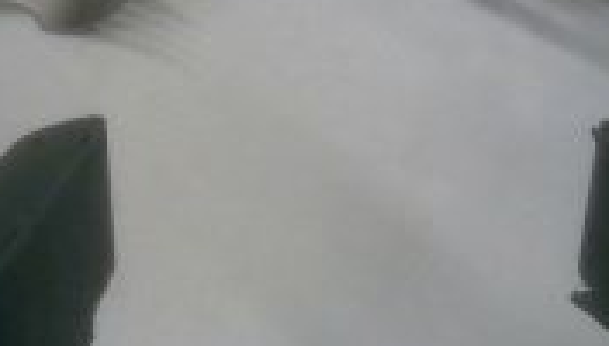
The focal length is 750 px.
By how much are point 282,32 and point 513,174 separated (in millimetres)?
84

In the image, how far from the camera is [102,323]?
0.194 meters

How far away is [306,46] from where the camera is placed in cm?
23.1

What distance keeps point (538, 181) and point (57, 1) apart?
170 millimetres

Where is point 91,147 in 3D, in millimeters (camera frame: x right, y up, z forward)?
(-26, 3, 90)

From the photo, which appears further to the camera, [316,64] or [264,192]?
[316,64]

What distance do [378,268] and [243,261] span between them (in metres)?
0.035

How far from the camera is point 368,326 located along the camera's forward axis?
0.184m

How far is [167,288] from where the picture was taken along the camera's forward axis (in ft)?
0.643

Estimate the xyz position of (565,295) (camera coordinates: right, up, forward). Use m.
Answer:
(0.061, -0.028, 0.180)

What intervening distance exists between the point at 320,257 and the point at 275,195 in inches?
0.89

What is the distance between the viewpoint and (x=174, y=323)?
0.626ft

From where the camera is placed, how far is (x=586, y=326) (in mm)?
176

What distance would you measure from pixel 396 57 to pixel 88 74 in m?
0.098

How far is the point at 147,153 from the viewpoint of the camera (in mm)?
219

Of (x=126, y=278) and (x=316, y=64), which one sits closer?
(x=126, y=278)

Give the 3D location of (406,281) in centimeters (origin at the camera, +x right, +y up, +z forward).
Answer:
(2.5, -2.6, 18.8)

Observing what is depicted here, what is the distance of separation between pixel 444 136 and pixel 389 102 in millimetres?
19

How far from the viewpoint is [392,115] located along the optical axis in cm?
21.3

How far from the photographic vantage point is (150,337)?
0.623 ft
